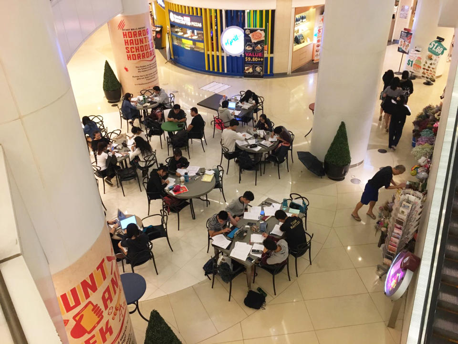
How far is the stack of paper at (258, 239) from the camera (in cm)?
637.1
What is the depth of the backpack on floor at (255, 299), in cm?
617.6
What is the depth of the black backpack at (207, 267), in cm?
672.3
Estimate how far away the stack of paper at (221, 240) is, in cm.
634.0
